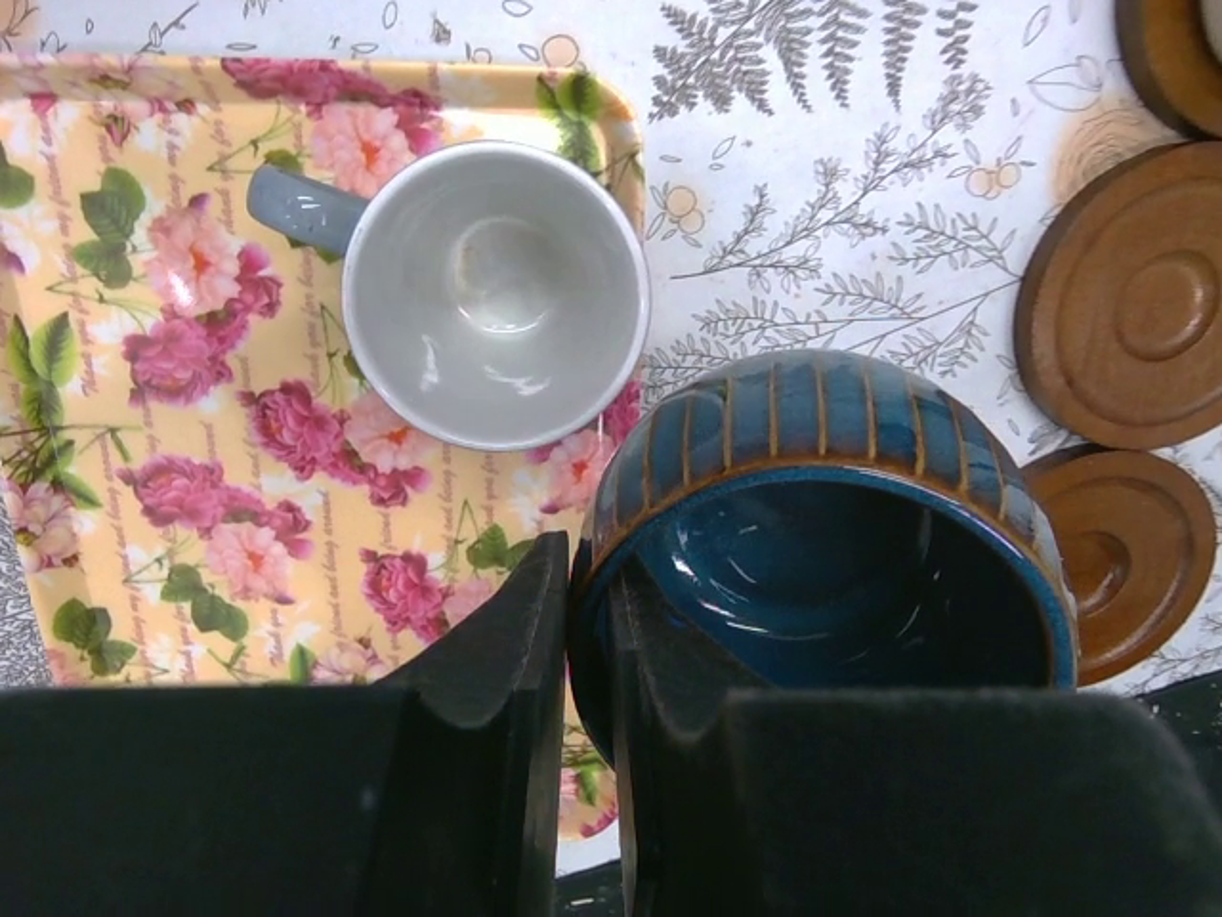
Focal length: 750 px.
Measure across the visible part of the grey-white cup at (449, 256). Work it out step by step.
Physical size ≈ 6.5 cm
Endpoints: (437, 152), (472, 448)
Apparent size = √((472 - 437)² + (448 - 152)²) = 298 px
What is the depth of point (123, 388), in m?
0.25
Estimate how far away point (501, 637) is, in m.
0.09
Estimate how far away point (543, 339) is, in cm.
24.1
